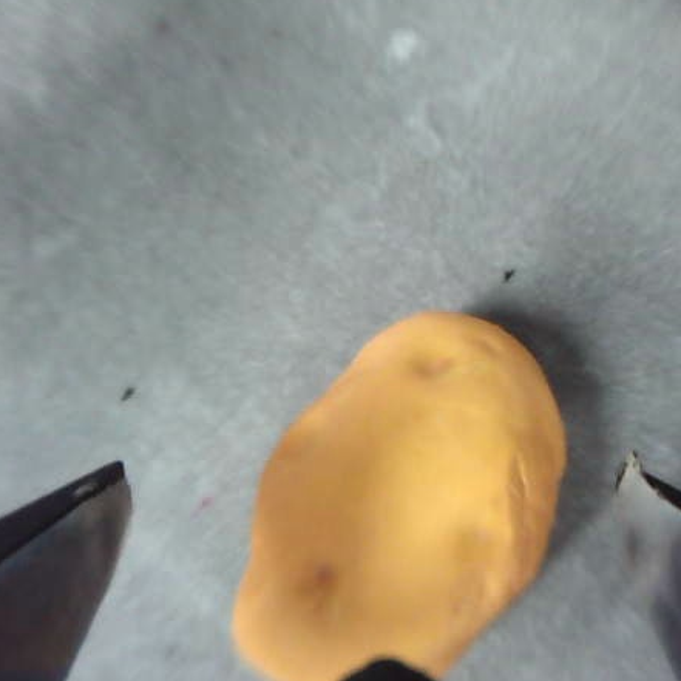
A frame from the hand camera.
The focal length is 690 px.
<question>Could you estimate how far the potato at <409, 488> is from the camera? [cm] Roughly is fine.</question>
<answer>In this image, the depth of the potato at <409, 488> is roughly 14 cm.</answer>
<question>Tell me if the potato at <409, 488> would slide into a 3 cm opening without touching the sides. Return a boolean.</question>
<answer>false</answer>
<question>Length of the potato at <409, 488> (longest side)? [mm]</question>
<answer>Taking its longest dimension, the potato at <409, 488> measures about 92 mm.</answer>
